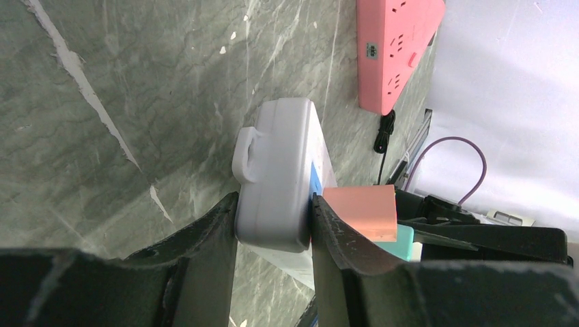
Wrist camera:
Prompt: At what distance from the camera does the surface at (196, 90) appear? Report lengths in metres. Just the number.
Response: 0.153

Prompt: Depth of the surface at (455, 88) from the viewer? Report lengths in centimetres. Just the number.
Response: 65.7

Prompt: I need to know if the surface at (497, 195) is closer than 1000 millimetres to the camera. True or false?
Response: true

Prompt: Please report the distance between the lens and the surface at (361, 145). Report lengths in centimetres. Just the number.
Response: 38.5

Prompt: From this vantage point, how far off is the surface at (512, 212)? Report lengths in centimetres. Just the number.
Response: 75.7

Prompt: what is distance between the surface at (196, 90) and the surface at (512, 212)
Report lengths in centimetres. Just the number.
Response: 88.7

